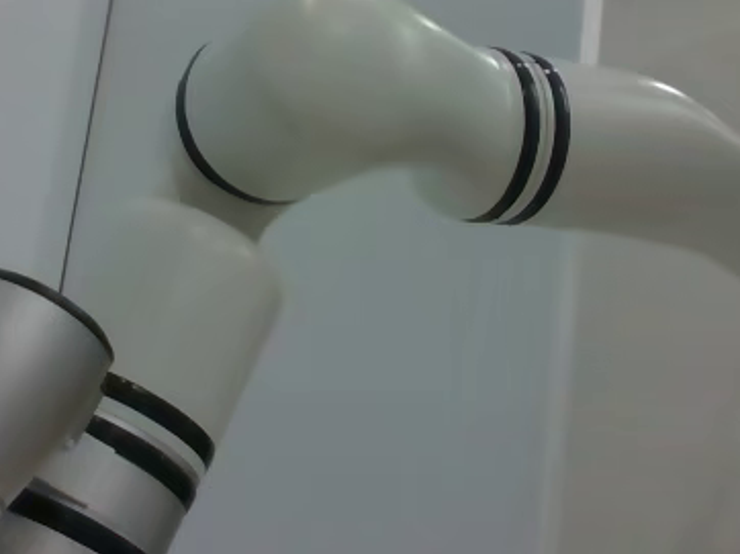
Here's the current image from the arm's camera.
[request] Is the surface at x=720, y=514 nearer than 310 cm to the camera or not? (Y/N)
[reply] Y
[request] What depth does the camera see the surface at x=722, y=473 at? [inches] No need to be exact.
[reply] 66 in
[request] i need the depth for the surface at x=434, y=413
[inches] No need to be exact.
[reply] 33 in
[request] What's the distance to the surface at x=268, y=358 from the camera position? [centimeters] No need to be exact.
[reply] 87 cm
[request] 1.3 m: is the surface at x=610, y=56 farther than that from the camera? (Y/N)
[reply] Y
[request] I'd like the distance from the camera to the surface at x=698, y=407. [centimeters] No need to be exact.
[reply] 171 cm
